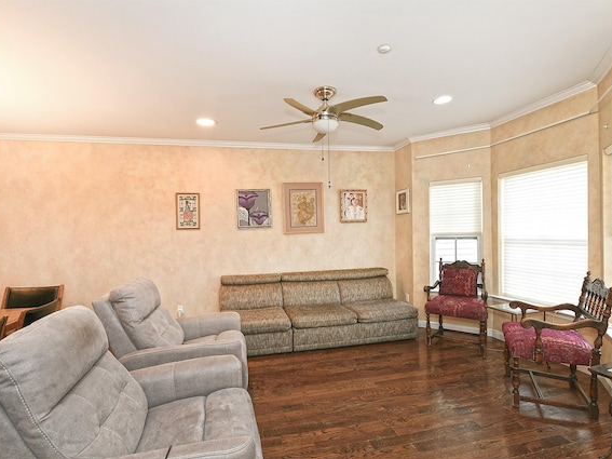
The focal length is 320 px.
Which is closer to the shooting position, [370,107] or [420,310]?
[370,107]

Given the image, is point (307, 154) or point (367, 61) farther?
point (307, 154)

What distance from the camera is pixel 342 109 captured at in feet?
7.98

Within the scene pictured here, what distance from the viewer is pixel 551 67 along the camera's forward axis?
8.45ft

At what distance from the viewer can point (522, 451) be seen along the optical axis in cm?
199

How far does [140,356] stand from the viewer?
222cm

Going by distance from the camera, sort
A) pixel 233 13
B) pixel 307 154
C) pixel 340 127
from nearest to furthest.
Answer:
pixel 233 13 < pixel 340 127 < pixel 307 154

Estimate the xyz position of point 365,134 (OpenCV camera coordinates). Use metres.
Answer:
(0.80, -1.27, 4.28)

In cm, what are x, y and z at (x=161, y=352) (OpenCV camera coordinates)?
(-100, 86, 227)

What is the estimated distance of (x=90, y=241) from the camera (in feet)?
13.9

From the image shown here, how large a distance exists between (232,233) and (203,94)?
2045 millimetres

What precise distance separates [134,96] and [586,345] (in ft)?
14.3

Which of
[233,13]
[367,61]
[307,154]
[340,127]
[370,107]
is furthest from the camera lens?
[307,154]

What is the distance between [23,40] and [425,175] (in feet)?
13.8

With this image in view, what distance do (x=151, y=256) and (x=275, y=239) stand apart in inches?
65.5

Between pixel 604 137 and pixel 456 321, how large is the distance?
2.65m

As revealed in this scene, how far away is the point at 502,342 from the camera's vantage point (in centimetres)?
380

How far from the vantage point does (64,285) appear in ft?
13.2

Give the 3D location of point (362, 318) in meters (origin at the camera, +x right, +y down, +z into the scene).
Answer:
(0.70, 1.09, 3.92)

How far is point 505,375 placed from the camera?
2973 millimetres

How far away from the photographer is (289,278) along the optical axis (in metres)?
4.53

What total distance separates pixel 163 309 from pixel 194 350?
733 mm

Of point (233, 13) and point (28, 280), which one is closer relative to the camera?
point (233, 13)
